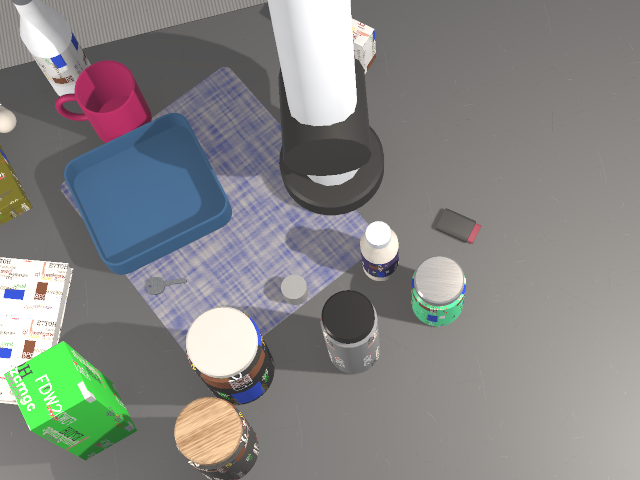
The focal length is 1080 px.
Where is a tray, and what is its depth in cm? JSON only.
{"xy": [147, 193], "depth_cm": 141.6}
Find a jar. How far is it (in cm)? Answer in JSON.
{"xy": [230, 355], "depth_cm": 118.3}
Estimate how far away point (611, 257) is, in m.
1.341
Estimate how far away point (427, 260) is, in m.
1.257
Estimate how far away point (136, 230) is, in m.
1.400
